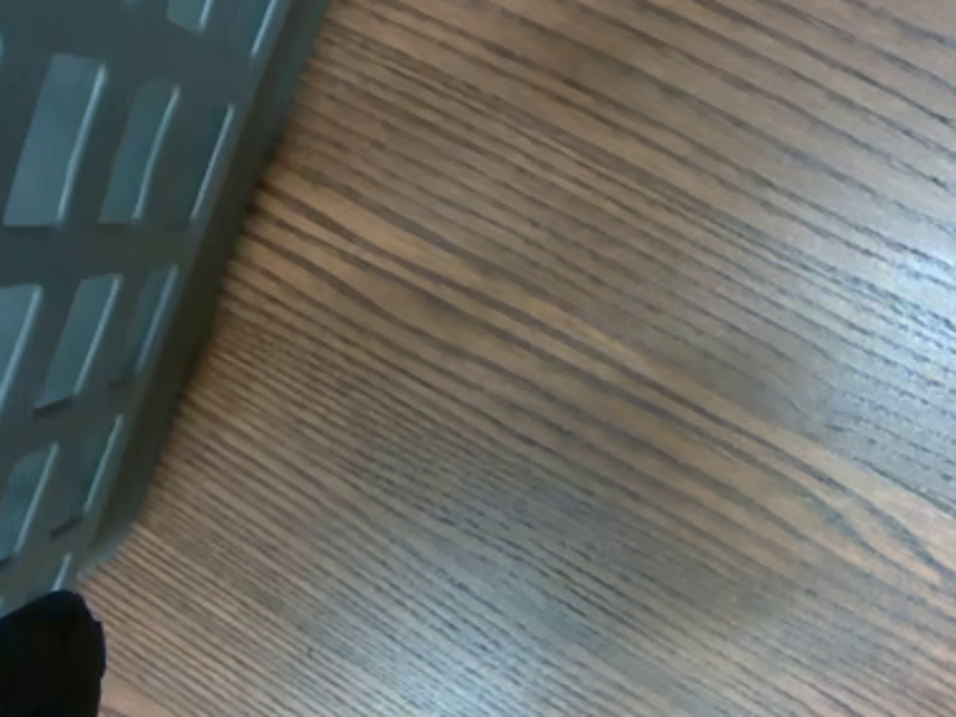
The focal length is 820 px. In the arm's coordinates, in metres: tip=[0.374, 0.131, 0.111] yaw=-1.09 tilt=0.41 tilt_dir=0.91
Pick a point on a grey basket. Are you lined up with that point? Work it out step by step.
Grey basket: pixel (13, 59)
Where the gripper would land: (612, 444)
Error right in the picture ≈ -0.084 m
Error up in the picture ≈ 0.074 m
Picture right, in the arm's axes = (cos(yaw), sin(yaw)) = (cos(-1.09), sin(-1.09)) = (0.462, -0.887)
Picture up, in the arm's axes = (-sin(yaw), cos(yaw)) = (0.887, 0.462)
Move = error right * picture right + error up * picture up = -0.084 * (0.462, -0.887) + 0.074 * (0.887, 0.462) = (0.027, 0.109) m
New position = tip + move = (0.374, 0.131) + (0.027, 0.109) = (0.401, 0.240) m
Length of the move = sqrt(0.027^2 + 0.109^2) = 0.112 m
Lined up (within 0.02 m)? 0.112 >= 0.02, so no
